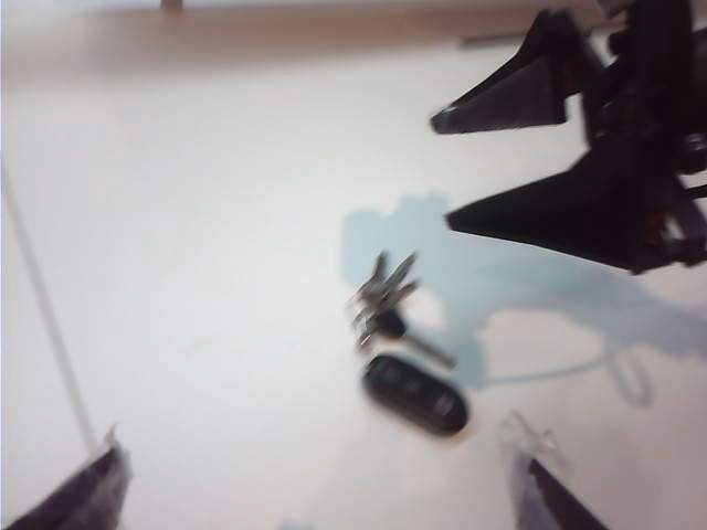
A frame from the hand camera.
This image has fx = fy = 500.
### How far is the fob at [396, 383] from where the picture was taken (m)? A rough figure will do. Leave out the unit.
0.31

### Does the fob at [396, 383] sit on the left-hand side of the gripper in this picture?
No

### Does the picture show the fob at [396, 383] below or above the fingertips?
Above

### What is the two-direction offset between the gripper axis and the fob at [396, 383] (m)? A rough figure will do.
0.03 right and 0.13 down

